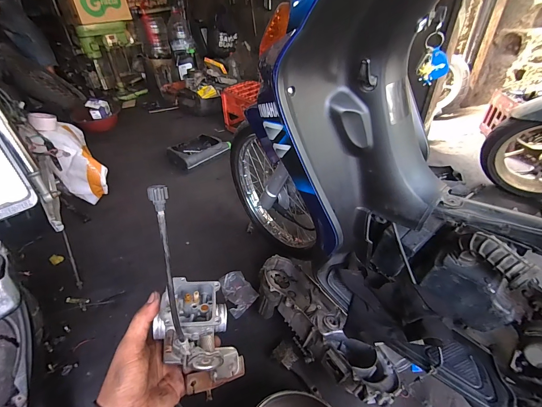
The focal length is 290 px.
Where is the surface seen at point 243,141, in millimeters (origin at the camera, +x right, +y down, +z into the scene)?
(-94, -214, 996)

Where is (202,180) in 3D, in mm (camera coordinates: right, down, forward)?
(-362, -121, 1512)

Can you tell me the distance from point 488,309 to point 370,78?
485mm

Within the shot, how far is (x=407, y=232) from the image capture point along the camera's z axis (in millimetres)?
602

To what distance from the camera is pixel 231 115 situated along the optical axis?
182.8 centimetres

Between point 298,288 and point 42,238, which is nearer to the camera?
point 298,288

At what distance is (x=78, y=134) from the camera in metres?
1.221

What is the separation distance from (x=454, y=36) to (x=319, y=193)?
153.2 cm

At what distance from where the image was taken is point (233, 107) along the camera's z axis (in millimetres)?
1779

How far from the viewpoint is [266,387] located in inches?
30.69

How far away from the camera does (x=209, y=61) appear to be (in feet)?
7.779

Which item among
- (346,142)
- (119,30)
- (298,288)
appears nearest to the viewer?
(346,142)

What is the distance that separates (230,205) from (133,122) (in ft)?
3.723

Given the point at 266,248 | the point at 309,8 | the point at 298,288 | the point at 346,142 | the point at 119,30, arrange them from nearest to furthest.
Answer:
the point at 309,8 → the point at 346,142 → the point at 298,288 → the point at 266,248 → the point at 119,30

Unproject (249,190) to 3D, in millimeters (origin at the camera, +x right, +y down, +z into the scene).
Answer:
(-86, -50, 1130)

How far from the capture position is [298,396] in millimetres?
689

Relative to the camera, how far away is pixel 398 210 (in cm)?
58.6

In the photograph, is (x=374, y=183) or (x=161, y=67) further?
(x=161, y=67)

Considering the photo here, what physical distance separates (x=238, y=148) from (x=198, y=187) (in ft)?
1.728

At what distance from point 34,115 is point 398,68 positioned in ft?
3.920

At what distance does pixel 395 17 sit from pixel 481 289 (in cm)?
49.9

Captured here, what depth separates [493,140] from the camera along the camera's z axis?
1322 mm

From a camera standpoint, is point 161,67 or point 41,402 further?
point 161,67
